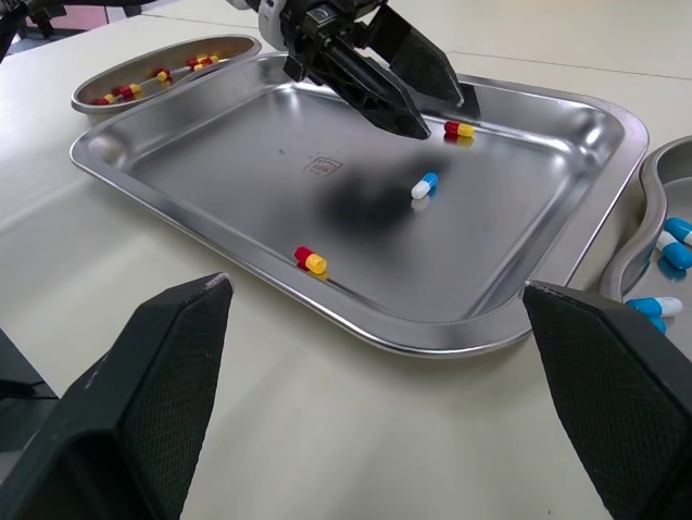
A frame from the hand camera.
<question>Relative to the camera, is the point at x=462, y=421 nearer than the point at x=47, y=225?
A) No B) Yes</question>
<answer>B) Yes</answer>
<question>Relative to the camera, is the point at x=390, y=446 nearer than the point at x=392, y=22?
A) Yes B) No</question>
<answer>A) Yes</answer>
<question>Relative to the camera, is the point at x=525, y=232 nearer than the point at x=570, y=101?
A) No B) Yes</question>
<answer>B) Yes</answer>
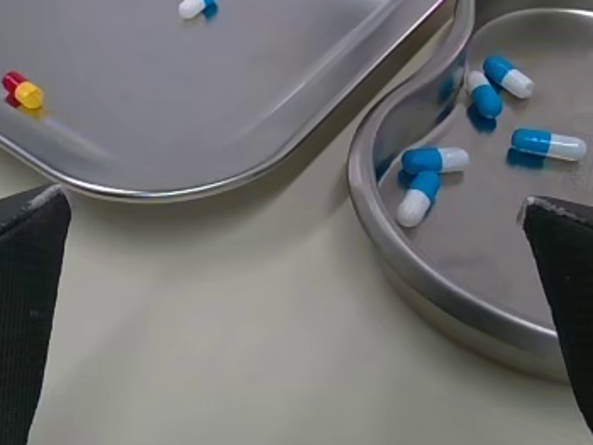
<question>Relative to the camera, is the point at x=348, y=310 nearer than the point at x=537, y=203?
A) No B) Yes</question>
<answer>A) No</answer>
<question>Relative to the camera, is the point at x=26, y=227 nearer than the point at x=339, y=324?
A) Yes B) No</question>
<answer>A) Yes</answer>
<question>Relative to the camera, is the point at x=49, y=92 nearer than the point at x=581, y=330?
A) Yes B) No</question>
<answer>B) No</answer>
